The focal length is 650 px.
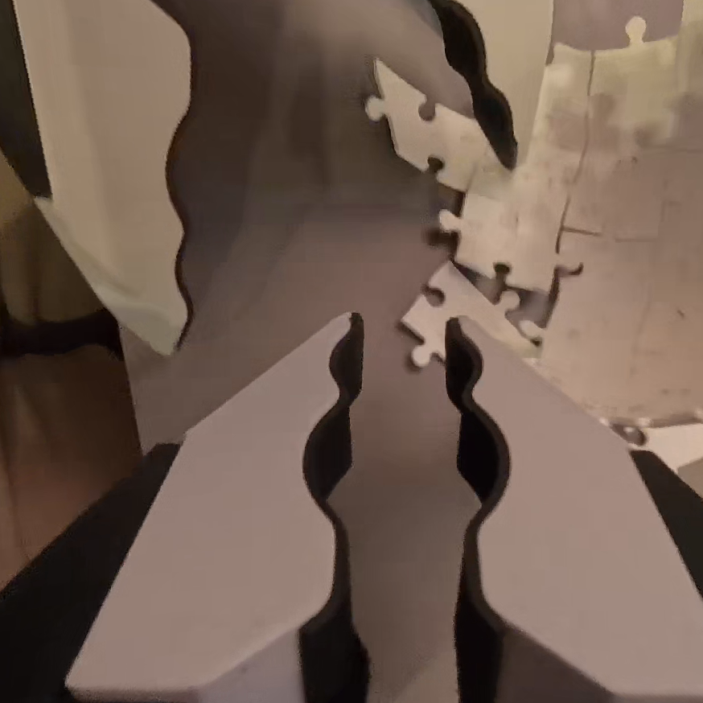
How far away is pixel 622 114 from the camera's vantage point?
0.622 feet

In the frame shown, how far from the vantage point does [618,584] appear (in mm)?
71

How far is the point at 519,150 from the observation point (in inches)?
6.96

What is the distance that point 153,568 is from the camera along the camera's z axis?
7.7 centimetres

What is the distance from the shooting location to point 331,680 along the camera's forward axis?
74mm

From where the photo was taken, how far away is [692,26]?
175 millimetres

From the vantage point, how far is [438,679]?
0.17 m

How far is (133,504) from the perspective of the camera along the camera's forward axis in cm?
8.6
